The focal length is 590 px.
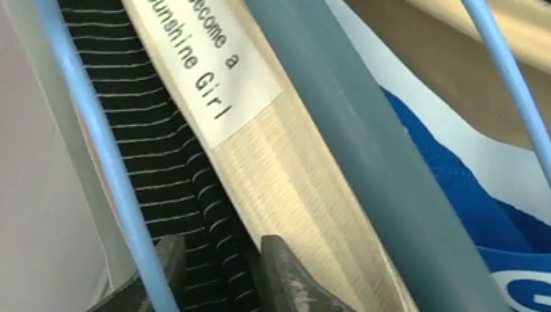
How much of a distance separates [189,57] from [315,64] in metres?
0.033

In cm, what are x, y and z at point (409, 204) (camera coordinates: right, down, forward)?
(2.3, 0.9, 10.5)

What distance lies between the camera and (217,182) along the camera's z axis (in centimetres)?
13.1

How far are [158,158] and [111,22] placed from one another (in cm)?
3.4

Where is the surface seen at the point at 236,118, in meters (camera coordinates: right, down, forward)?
(-0.009, -0.008, 0.128)

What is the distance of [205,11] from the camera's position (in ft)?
0.426

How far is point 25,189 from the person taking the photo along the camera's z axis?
46.7 cm

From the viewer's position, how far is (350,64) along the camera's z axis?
0.364 feet

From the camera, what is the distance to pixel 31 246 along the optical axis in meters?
0.487

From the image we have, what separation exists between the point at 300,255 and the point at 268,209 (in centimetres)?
1.2

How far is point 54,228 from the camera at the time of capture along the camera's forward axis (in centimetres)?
51.7

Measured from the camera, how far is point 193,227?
0.130 metres

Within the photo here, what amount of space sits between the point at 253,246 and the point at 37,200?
0.408 m

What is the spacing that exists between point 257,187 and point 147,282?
0.033 metres

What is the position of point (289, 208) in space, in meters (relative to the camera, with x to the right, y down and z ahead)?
(0.003, 0.011, 0.125)

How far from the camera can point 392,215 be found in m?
0.104

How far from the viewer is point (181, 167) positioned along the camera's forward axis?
0.133 metres
